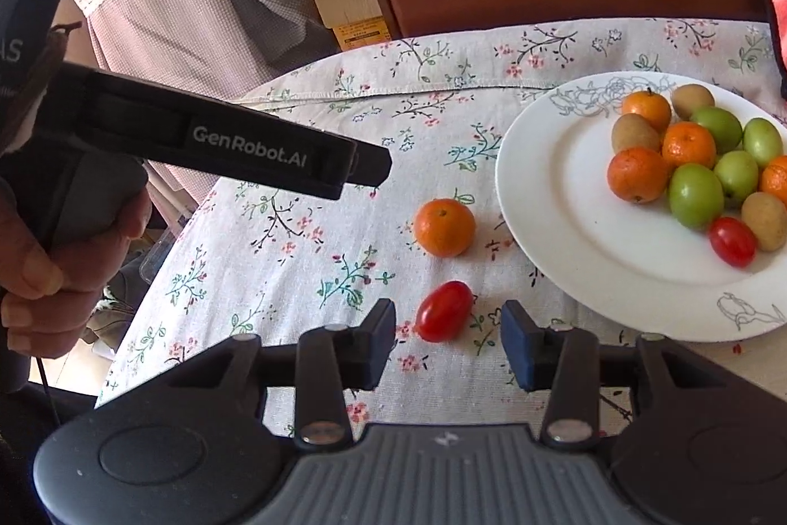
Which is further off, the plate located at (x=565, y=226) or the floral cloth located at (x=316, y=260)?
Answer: The floral cloth.
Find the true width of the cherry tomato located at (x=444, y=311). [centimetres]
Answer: Roughly 2.2 centimetres.
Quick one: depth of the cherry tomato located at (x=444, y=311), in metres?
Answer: Roughly 0.179 metres.
